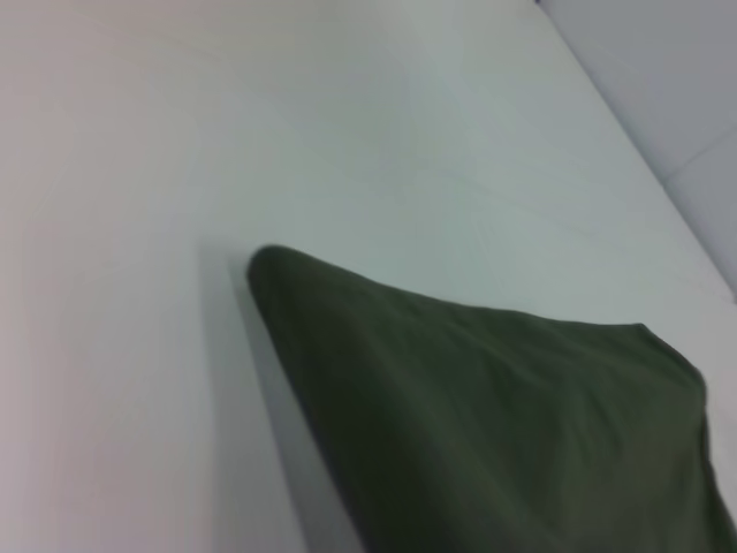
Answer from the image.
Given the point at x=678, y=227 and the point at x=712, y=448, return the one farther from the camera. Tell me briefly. My answer is the point at x=678, y=227.
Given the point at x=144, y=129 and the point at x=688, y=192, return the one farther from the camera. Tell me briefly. My answer is the point at x=688, y=192.
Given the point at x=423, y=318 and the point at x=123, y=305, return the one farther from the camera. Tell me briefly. My answer is the point at x=423, y=318.
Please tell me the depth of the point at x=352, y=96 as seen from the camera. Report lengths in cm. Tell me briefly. 45.2 cm.
